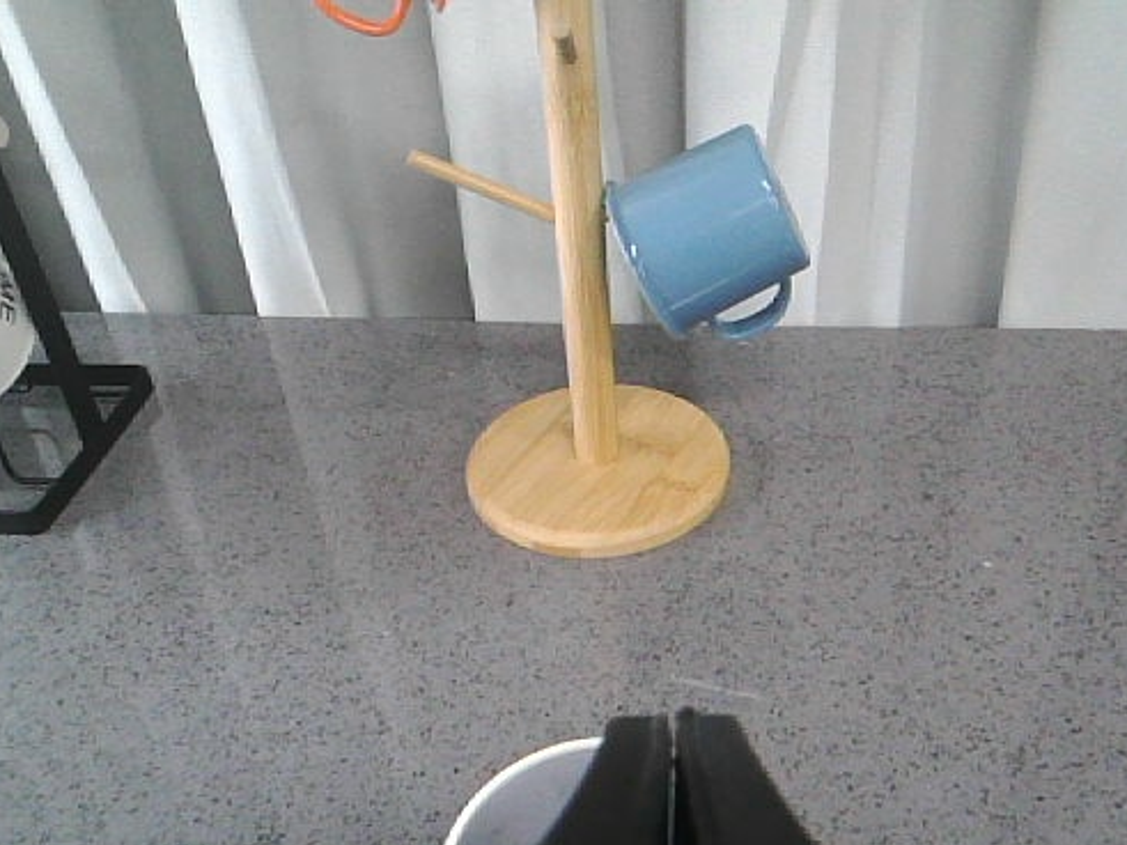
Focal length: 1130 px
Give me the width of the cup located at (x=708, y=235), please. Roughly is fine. 7 centimeters
